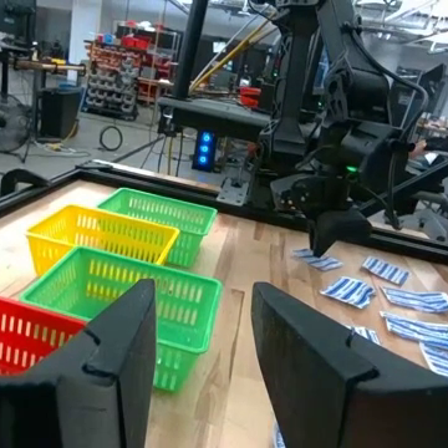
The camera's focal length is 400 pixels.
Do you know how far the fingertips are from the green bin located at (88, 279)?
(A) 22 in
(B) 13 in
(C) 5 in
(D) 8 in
B
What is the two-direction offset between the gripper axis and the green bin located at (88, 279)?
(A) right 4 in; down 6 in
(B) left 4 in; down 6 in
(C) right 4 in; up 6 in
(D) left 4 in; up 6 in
B
